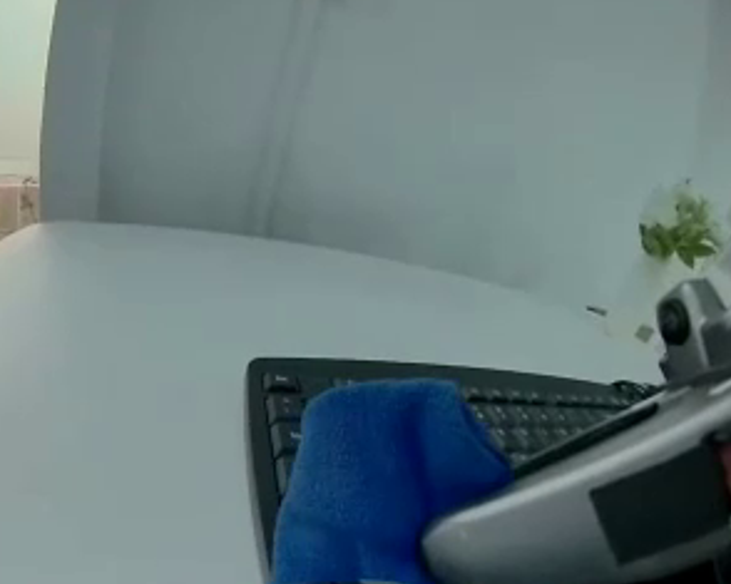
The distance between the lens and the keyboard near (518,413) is 22.3 cm.
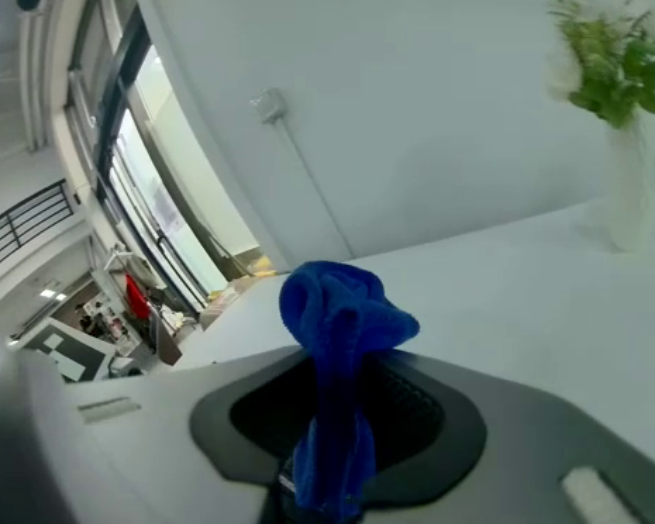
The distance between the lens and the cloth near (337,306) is 9.8 cm.
